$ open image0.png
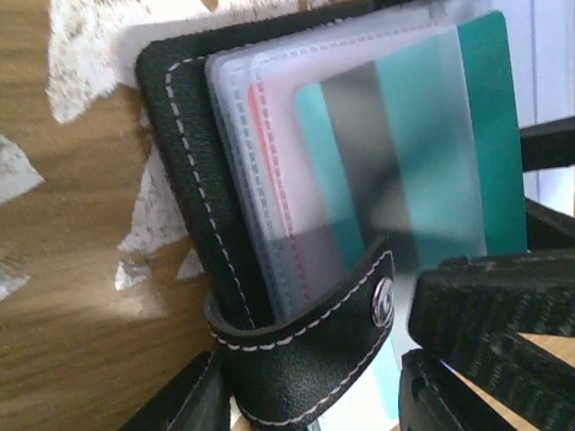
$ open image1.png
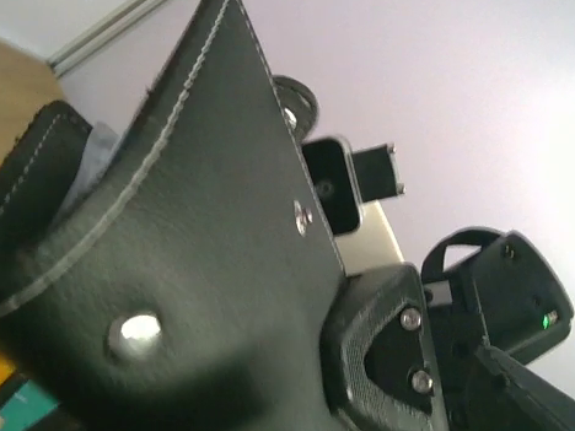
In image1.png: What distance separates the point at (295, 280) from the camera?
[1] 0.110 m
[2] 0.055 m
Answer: [1] 0.110 m
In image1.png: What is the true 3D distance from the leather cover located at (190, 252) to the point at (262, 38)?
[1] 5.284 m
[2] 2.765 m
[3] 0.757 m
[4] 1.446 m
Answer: [3] 0.757 m
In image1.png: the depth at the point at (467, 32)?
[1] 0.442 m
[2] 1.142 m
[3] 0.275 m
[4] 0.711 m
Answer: [4] 0.711 m
